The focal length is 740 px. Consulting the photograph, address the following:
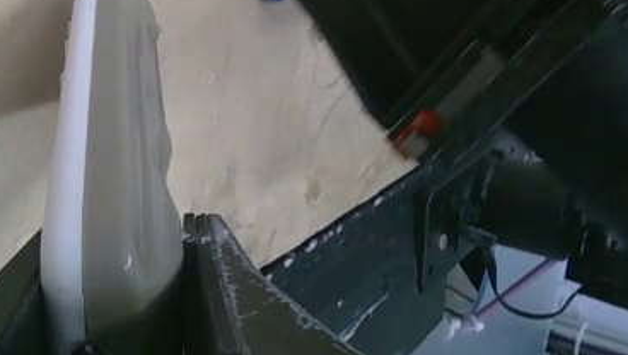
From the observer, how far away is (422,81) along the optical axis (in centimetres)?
24.1

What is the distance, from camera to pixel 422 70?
24.9cm

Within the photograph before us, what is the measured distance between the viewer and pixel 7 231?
21.3 cm

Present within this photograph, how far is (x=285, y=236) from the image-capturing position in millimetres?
357

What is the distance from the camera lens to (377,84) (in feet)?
0.86

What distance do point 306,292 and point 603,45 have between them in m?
0.21

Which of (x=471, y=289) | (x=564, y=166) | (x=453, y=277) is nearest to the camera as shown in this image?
(x=564, y=166)

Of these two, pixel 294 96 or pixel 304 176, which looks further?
pixel 304 176

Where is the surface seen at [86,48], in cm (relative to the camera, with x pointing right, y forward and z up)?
(-4.8, 14.7, 2.7)

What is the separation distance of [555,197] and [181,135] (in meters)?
0.31

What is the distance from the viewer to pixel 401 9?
0.25 m

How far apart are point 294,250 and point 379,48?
13.8cm

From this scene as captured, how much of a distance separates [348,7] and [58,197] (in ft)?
0.57

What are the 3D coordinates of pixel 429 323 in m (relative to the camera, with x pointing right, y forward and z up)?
(0.074, 0.529, -0.097)

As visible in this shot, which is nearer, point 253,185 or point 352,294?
point 253,185

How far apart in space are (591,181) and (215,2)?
5.51 inches

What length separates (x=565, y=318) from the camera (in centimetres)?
85.7

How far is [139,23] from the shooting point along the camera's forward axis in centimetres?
17.7

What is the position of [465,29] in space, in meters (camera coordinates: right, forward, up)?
(0.044, 0.225, 0.044)

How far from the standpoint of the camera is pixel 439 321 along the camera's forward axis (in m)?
0.55

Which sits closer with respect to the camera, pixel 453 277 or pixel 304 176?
pixel 304 176

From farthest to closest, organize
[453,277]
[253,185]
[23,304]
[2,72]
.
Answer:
[453,277] → [253,185] → [2,72] → [23,304]

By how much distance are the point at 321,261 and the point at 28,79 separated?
214mm
